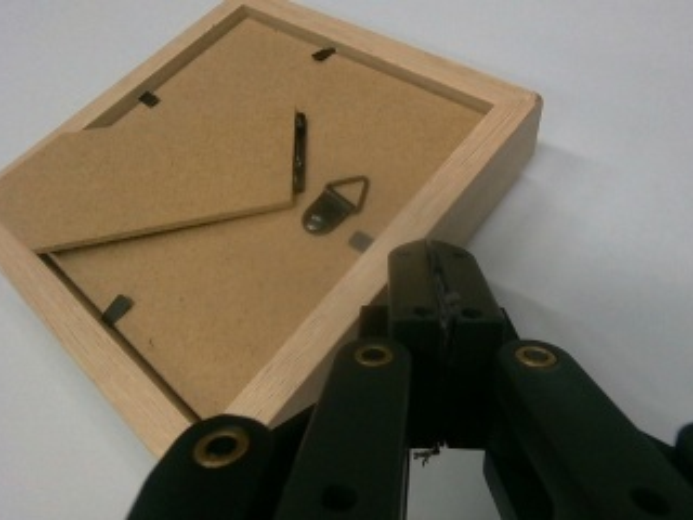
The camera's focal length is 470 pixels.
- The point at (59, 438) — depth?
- Roughly 5.3 in
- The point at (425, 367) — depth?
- Roughly 2.8 in
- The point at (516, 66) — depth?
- Roughly 6.5 in
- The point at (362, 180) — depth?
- Roughly 5.1 in
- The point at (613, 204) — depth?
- Roughly 5.1 in
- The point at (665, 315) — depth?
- Roughly 4.4 in
